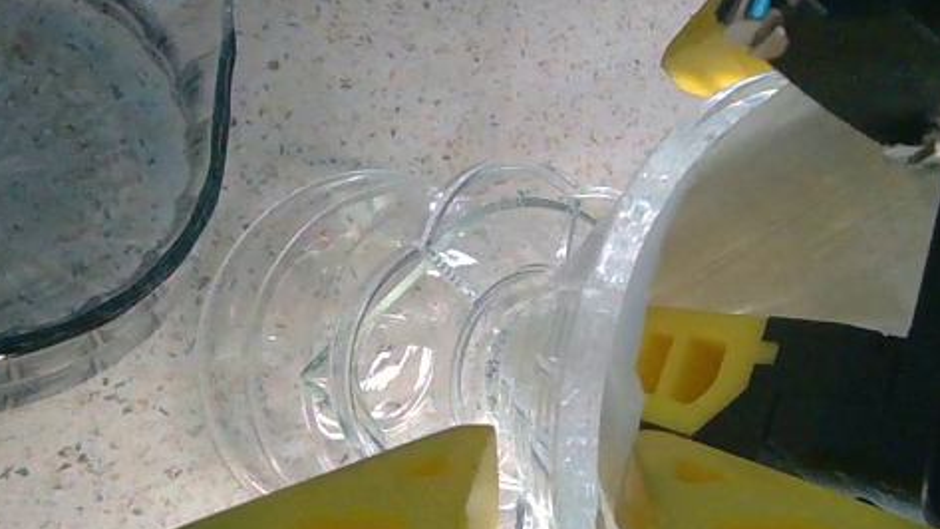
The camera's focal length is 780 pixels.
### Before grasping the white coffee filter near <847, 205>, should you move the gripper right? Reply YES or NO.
YES.

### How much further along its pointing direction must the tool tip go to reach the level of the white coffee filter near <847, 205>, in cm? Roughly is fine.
5

